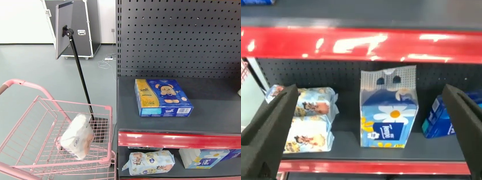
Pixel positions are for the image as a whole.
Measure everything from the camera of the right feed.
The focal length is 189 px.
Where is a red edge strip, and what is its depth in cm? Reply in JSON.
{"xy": [361, 40], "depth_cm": 23.3}
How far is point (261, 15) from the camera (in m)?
0.262
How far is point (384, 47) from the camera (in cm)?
23.4
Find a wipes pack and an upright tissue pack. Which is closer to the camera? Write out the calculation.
Wipes pack: at (309, 123), depth ~ 51.4 cm
Upright tissue pack: at (389, 112), depth ~ 44.7 cm
Depths: 44.7 < 51.4
Closer: upright tissue pack
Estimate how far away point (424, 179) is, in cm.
88.0
